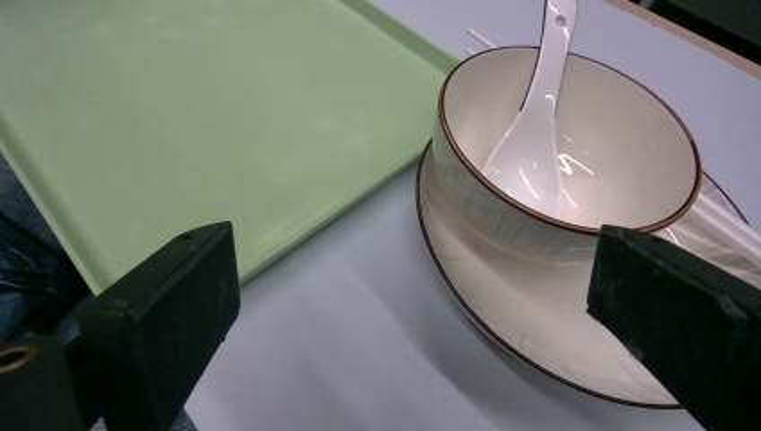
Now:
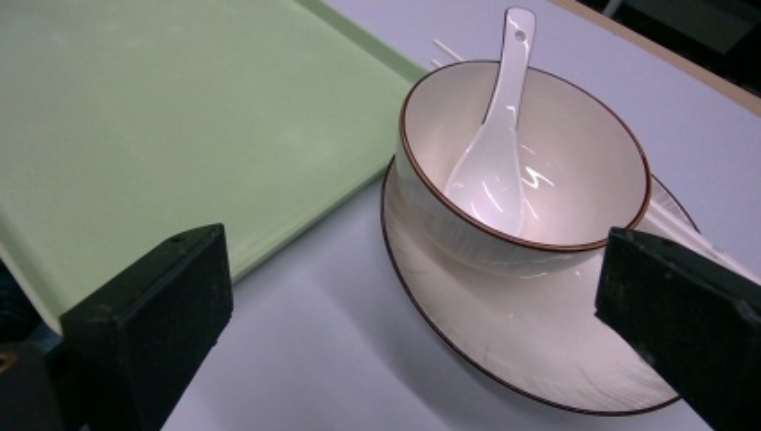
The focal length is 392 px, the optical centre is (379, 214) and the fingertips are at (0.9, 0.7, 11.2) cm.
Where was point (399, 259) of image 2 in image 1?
[435, 245]
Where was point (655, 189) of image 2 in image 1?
[703, 180]
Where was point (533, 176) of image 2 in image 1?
[571, 165]
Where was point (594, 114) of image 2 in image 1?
[640, 101]
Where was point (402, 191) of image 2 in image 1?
[439, 176]
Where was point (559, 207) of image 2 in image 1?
[598, 195]
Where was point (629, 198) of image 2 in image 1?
[675, 187]
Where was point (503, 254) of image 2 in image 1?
[544, 239]
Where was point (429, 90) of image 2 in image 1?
[466, 76]
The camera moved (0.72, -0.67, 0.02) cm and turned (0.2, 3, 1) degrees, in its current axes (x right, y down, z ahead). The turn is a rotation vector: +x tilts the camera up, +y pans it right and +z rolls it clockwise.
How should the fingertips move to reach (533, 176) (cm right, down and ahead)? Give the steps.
Match in image 1: (571, 165)
Lens distortion: small
Without the rotation = (571, 165) rotated by (-0.2, -3, -1) degrees = (545, 164)
Parallax in x = 545 - 533 = 12 px
Pixels from centre = 545 - 379 = 166 px
Depth = (focal length * move right - pixels from centre * move ahead) / parallax = (392 * 0.72 - 166 * 0.02) / 12 = (282.24 - 3.32) / 12 = 278.92 / 12 = 23.2 cm
Right of the camera = (x - centre x) * depth / focal length = (533 - 379) * 23.2 / 392 = 9.1 cm
Down from the camera = (y - centre y) * depth / focal length = (176 - 214) * 23.2 / 392 = -2.2 cm
Offset = (right, down, depth) - fingertips = (9.1, -2.2, 23.2) - (0.9, 0.7, 11.2) = (8.2, -2.9, 12.0) cm
Between the fingers? no
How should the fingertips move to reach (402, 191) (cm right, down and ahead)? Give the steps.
Match in image 1: (439, 176)
Lens distortion: small
Without the rotation = (439, 176) rotated by (-0.2, -3, -1) degrees = (417, 177)
Parallax in x = 417 - 402 = 15 px
Pixels from centre = 417 - 379 = 38 px
Depth = (focal length * move right - pixels from centre * move ahead) / parallax = (392 * 0.72 - 38 * 0.02) / 15 = (282.24 - 0.76) / 15 = 281.48 / 15 = 18.8 cm
Right of the camera = (x - centre x) * depth / focal length = (402 - 379) * 18.8 / 392 = 1.1 cm
Down from the camera = (y - centre y) * depth / focal length = (191 - 214) * 18.8 / 392 = -1.1 cm
Offset = (right, down, depth) - fingertips = (1.1, -1.1, 18.8) - (0.9, 0.7, 11.2) = (0.2, -1.8, 7.6) cm
Between the fingers? no
